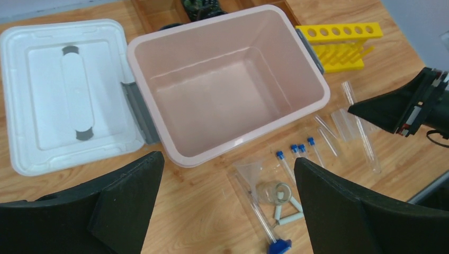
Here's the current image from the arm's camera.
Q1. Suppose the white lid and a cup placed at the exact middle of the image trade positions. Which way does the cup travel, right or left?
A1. Left.

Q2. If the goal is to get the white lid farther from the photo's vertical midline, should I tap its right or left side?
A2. Right.

